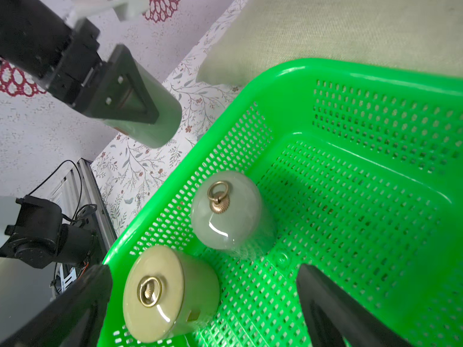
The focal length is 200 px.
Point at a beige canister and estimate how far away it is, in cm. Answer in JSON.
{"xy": [171, 290], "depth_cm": 19.5}
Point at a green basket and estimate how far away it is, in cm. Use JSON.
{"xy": [361, 147], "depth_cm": 24.4}
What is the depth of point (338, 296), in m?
0.072
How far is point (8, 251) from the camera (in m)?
0.303
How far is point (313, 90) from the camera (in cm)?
24.9
